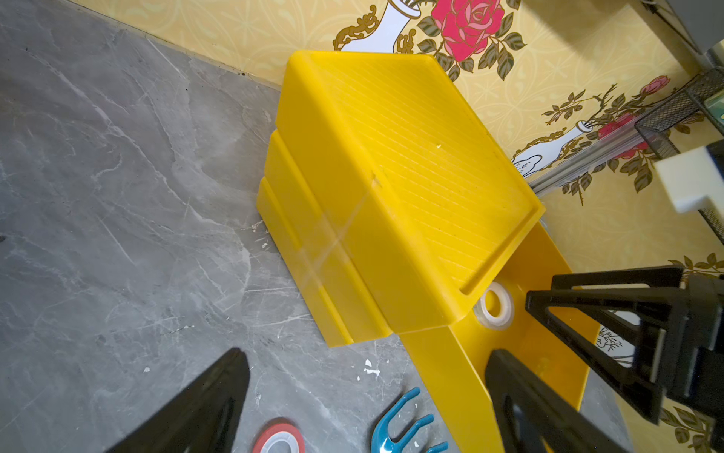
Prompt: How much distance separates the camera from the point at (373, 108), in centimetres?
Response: It's roughly 19.8 cm from the lens.

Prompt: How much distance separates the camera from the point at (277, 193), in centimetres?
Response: It's roughly 27.5 cm from the lens.

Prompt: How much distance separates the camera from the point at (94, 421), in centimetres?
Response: It's roughly 21.4 cm from the lens.

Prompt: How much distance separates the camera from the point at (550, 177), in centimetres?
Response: It's roughly 78.6 cm from the lens.

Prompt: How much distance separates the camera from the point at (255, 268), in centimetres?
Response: It's roughly 32.3 cm from the lens.

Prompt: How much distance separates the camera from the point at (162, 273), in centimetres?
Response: It's roughly 27.7 cm from the lens.

